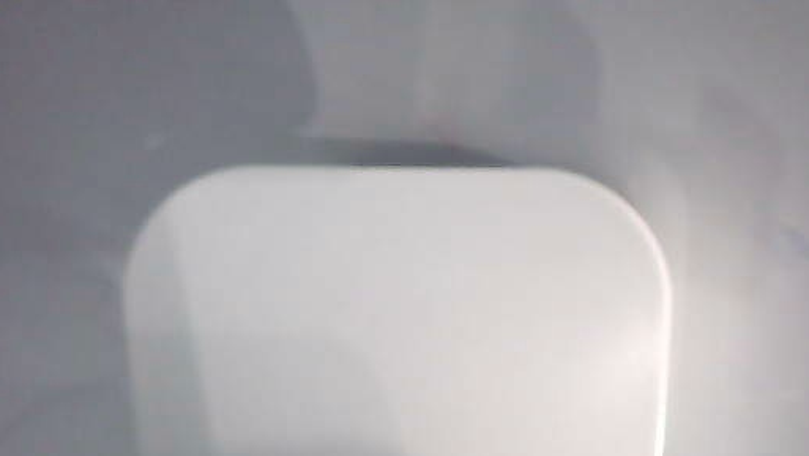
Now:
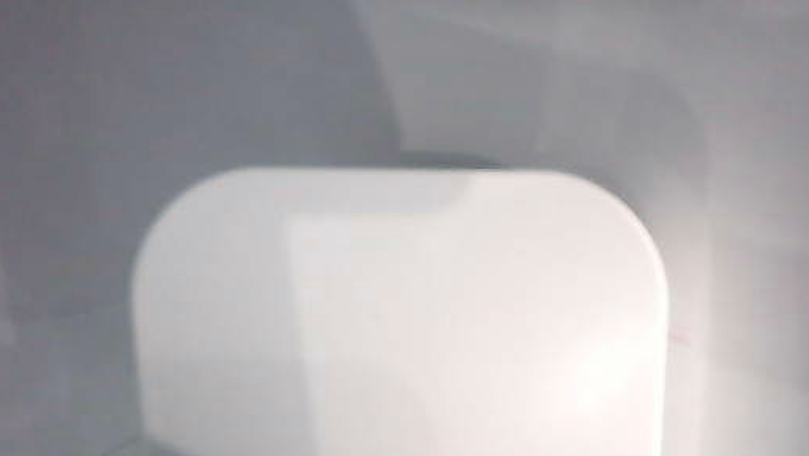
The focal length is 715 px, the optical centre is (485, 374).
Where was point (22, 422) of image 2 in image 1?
out of view
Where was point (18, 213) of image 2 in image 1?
out of view
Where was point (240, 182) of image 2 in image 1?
moved
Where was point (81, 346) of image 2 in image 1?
out of view
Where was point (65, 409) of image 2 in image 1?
out of view
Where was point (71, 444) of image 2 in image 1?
out of view
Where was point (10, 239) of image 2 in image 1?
out of view
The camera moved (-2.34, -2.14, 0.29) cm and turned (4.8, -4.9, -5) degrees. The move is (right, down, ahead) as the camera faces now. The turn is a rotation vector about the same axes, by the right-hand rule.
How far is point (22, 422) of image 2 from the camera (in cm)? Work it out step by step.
Same point in image 1: out of view, so can't triangulate
Estimated depth ≈ 15.2 cm
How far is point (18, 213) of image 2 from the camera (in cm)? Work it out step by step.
Same point in image 1: out of view, so can't triangulate
Estimated depth ≈ 13.5 cm
